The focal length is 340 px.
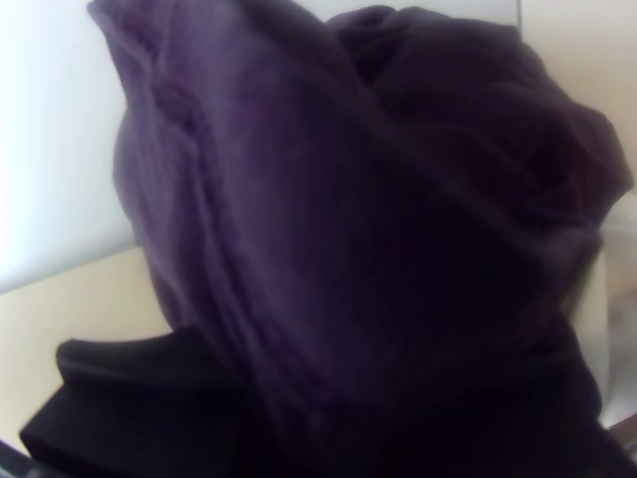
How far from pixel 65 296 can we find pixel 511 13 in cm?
76.9

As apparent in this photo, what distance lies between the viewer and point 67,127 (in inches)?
14.43

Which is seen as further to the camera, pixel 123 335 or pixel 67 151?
pixel 67 151

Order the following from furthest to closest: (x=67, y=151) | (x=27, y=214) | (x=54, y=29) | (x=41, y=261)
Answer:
1. (x=41, y=261)
2. (x=27, y=214)
3. (x=67, y=151)
4. (x=54, y=29)

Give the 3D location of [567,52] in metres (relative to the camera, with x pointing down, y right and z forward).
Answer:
(-0.306, 0.429, 0.402)

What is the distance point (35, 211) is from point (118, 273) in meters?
0.265

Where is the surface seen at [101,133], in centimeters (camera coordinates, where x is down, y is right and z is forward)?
(-14.0, -30.3, 39.0)

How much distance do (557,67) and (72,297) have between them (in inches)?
32.83

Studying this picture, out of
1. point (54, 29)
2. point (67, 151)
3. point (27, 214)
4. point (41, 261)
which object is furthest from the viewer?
point (41, 261)

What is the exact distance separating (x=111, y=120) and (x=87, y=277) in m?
0.217

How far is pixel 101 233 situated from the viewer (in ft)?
1.676

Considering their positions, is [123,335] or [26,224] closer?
[123,335]

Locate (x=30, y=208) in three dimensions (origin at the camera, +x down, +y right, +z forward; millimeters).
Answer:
(-41, -504, 440)

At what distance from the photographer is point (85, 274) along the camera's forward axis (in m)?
0.395

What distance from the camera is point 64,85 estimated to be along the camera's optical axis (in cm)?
32.4

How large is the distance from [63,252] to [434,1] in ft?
2.452

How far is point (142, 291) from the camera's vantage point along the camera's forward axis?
1.163ft

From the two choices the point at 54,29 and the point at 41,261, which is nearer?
the point at 54,29

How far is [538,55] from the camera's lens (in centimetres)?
40.8

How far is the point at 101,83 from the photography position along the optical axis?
1.114 feet

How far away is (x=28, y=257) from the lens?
513mm

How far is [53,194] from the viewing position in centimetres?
43.5

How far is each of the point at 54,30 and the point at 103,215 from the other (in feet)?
1.014
